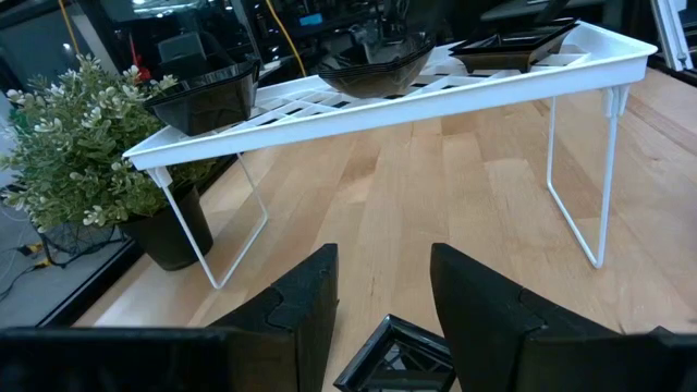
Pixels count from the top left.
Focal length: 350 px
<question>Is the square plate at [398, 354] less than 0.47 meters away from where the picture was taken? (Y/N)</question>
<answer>Y</answer>
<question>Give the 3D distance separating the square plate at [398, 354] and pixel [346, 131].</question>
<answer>Straight line: 0.153 meters.</answer>
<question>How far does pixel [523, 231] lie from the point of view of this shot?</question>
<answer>Estimated at 0.315 meters.</answer>
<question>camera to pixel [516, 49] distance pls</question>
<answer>The camera is 0.228 meters from pixel [516, 49].</answer>
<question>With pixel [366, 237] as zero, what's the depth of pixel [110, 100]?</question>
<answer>I'd say -0.080 meters.</answer>
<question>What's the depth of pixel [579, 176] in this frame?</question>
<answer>Around 0.360 meters.</answer>
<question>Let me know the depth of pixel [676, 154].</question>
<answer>Maybe 0.354 meters.</answer>
